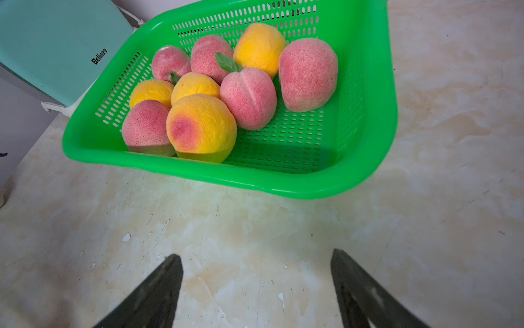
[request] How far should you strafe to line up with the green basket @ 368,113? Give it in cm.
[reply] right 8.3 centimetres
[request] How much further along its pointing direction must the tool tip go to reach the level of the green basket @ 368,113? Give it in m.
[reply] 0.075 metres
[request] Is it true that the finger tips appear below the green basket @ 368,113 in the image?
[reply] yes
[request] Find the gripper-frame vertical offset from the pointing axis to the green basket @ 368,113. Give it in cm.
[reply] up 5.5 centimetres
